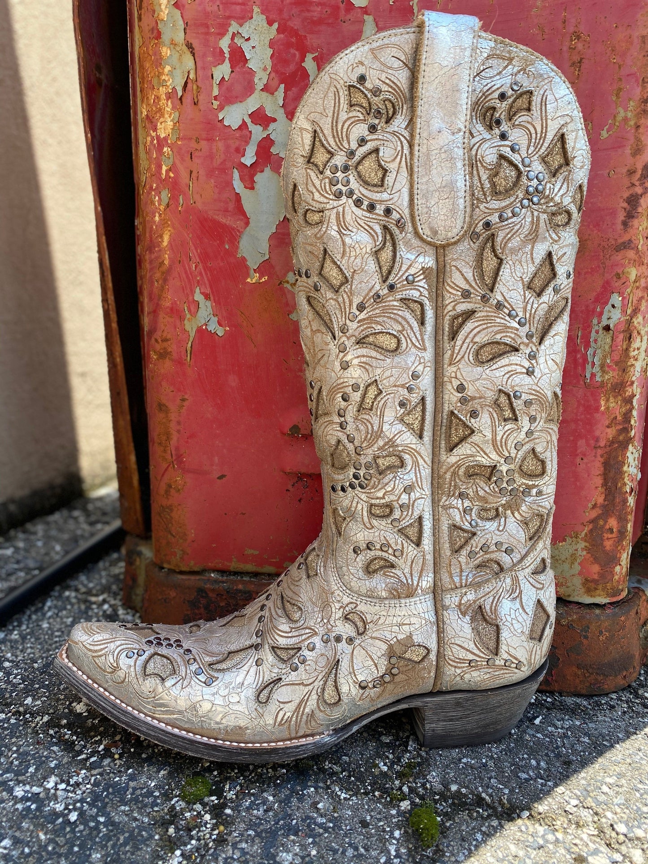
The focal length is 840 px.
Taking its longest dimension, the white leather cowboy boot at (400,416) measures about 16.9 inches.
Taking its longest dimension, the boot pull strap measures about 4.9 inches.
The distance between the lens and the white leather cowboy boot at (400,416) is 19.2 inches.
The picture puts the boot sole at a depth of 20.6 inches.
